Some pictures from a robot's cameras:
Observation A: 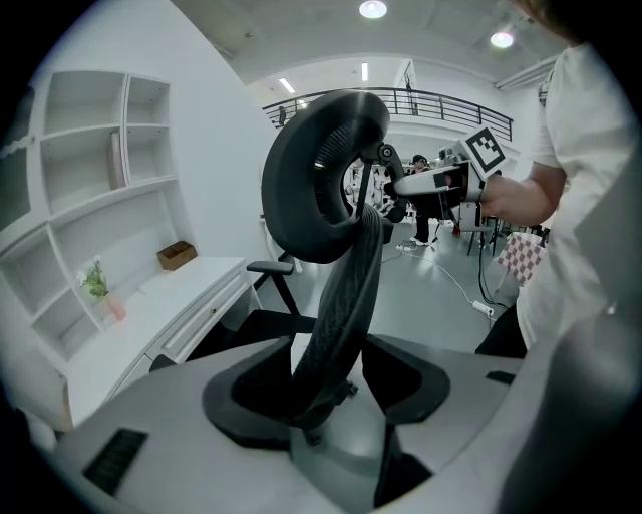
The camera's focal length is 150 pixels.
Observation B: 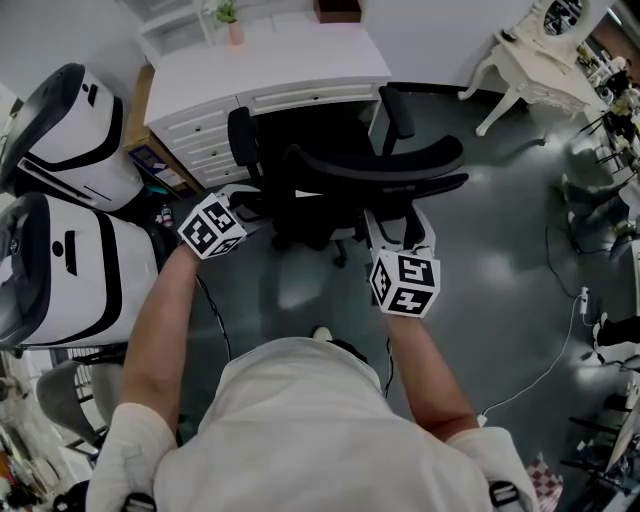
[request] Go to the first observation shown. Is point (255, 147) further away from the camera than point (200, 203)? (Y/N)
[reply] Y
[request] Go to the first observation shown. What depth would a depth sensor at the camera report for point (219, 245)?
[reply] approximately 1.14 m
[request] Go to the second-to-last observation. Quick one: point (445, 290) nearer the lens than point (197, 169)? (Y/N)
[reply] N
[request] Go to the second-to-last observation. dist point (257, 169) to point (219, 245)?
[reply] approximately 1.12 m
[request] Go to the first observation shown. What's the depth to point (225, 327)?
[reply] approximately 1.22 m
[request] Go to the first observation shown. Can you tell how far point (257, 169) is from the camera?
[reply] approximately 1.63 m
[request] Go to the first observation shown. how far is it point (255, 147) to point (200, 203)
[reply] approximately 1.17 m
